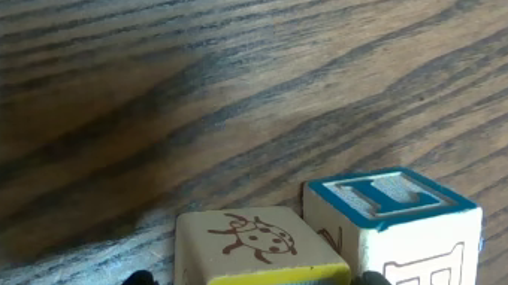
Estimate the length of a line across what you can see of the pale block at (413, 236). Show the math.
True span ≈ 3.9 cm
Edge pixels: (331, 177), (474, 280)
Apparent span = √((474 - 331)² + (280 - 177)²) = 176 px
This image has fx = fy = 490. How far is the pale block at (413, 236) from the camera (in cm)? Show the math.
Depth = focal length × true span / apparent span = 490 × 3.9 / 176 = 10.9 cm
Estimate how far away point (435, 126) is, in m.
0.132
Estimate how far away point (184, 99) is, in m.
0.109
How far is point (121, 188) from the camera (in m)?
0.109
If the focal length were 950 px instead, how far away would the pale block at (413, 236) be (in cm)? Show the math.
Depth = focal length × true span / apparent span = 950 × 3.9 / 176 = 21.1 cm
